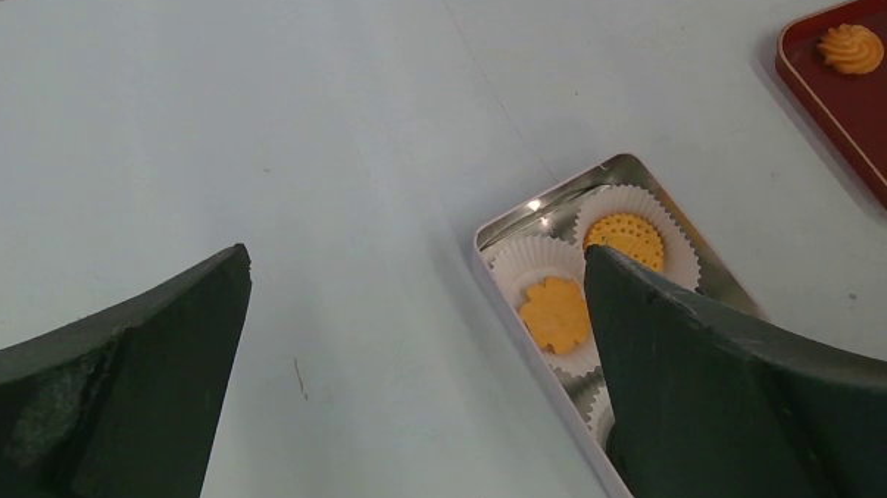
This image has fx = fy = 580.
**Question:** To withdraw sideways from the round dotted orange cookie @ [630, 234], should the gripper move to the left or to the right?
**Answer:** left

**Question:** Going by the image alone, is the orange swirl cookie @ [849, 49] on the right or the left of the round dotted orange cookie @ [630, 234]?
**Answer:** right

**Question:** Would going 290mm forward take the gripper's fingertips beyond the round dotted orange cookie @ [630, 234]? Reply YES or NO.
**Answer:** YES

**Question:** To get the round dotted orange cookie @ [630, 234] to the orange swirl cookie @ [849, 49], which way does it have to go in the frame: down or up?
**Answer:** up

